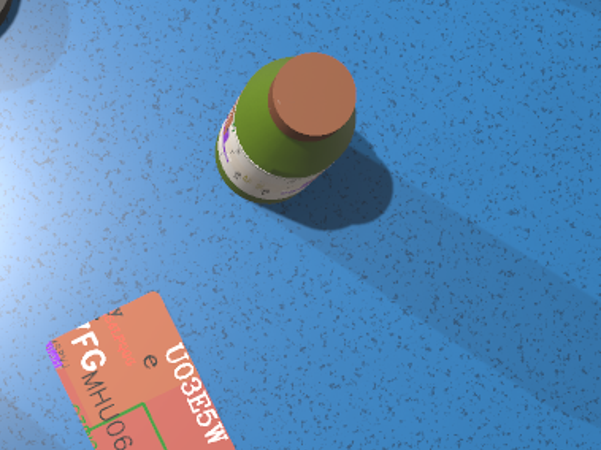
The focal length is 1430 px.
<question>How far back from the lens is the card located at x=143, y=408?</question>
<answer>approximately 23.9 inches</answer>
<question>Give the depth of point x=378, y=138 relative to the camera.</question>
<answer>approximately 25.2 inches</answer>
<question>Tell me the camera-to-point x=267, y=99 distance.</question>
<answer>approximately 20.7 inches</answer>
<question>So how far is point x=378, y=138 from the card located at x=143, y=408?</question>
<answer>approximately 6.2 inches</answer>
